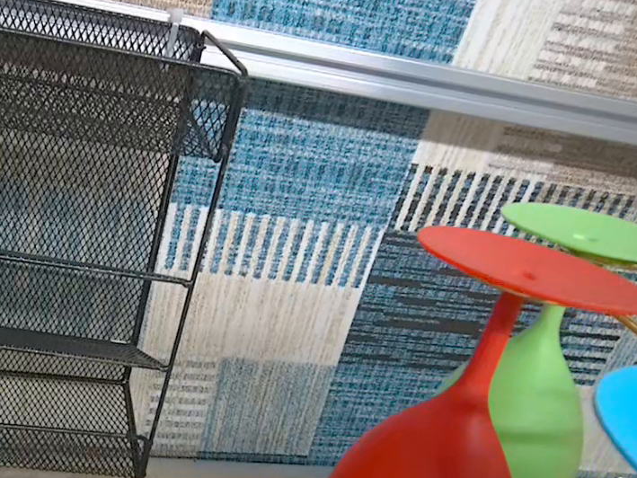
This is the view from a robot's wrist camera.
- please estimate depth for point column 535, row 257
Answer in centimetres. Number only.
= 27.0
- Guess how far point column 8, row 252 is from the lens. Answer in centimetres. Number only.
= 43.4
- Tell me the distance between the camera and point column 271, row 459. Answer in centimetres. Number only.
= 68.8
- Tell me the distance between the camera and point column 431, row 406. Answer in centimetres. Number only.
= 27.4
- Which object has the greater depth, point column 463, row 13 or point column 323, row 445?
= point column 323, row 445
- Camera distance of point column 363, row 16? Answer in centimetres. Number only.
= 54.4
